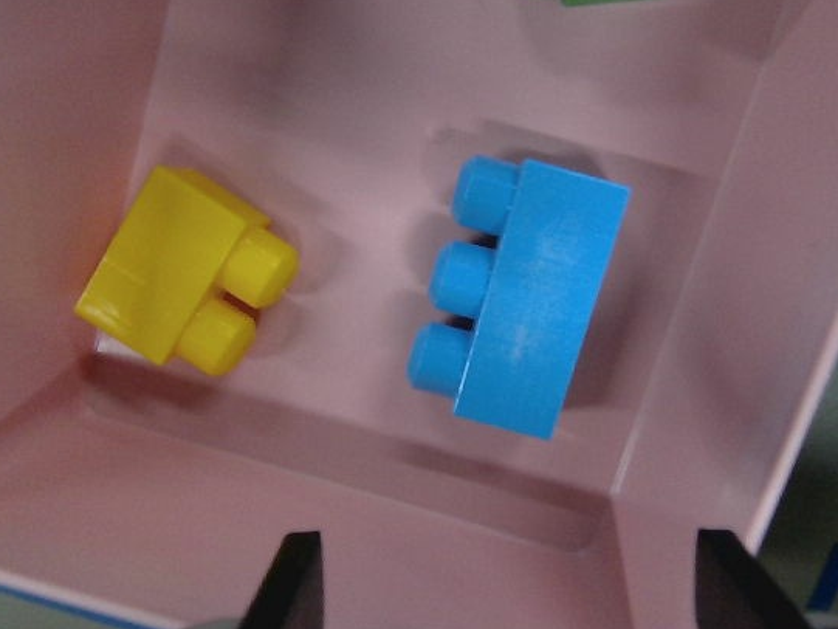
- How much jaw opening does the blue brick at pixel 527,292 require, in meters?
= 0.058
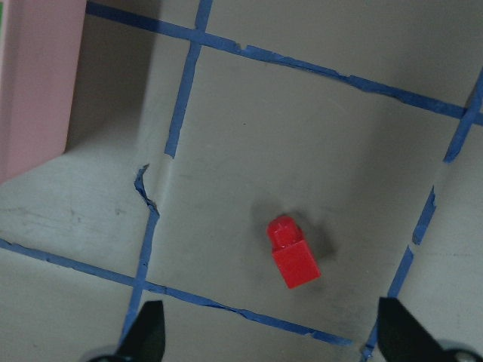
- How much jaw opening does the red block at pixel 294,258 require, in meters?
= 0.030
